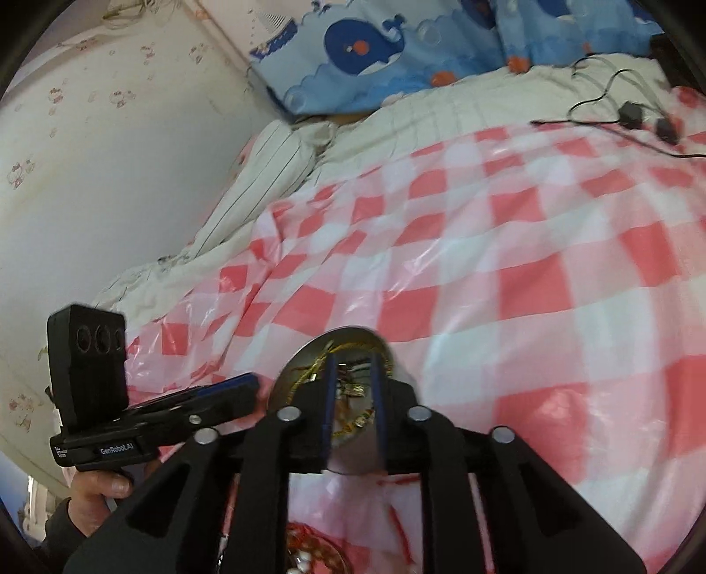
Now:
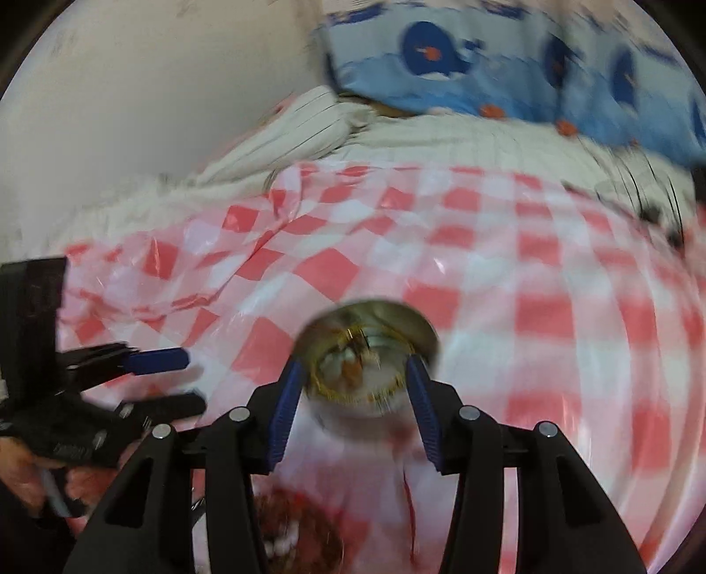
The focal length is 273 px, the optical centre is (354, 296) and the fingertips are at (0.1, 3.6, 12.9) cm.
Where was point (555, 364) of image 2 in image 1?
[551, 342]
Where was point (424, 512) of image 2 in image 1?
[414, 536]
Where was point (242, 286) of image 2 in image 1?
[239, 345]
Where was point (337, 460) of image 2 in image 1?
[335, 491]
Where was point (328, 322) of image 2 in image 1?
[301, 365]
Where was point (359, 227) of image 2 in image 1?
[332, 252]
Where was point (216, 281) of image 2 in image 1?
[219, 346]
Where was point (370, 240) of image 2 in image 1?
[342, 263]
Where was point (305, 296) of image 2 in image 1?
[289, 341]
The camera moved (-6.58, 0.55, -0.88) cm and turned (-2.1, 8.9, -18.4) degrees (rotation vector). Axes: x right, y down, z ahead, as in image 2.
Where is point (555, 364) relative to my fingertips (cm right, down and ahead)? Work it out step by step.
In image 1: (551, 342)
Lens distortion: too large to triangulate
Depth ~ 15.7 cm
Right of the camera ~ 14.9 cm
Down from the camera ~ 5.0 cm
From the fingertips = (right, down, depth) - fingertips = (14.9, 5.0, 15.7) - (0.1, 3.6, 12.9) = (14.8, 1.4, 2.8) cm
Would the fingertips close on that exact spot? no
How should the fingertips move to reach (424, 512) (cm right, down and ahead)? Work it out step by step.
In image 1: (414, 536)
Lens distortion: too large to triangulate
Depth ~ 11.9 cm
Right of the camera ~ 4.1 cm
Down from the camera ~ 12.7 cm
From the fingertips = (right, down, depth) - fingertips = (4.1, 12.7, 11.9) - (0.1, 3.6, 12.9) = (4.0, 9.1, -1.0) cm
Would the fingertips close on that exact spot? no
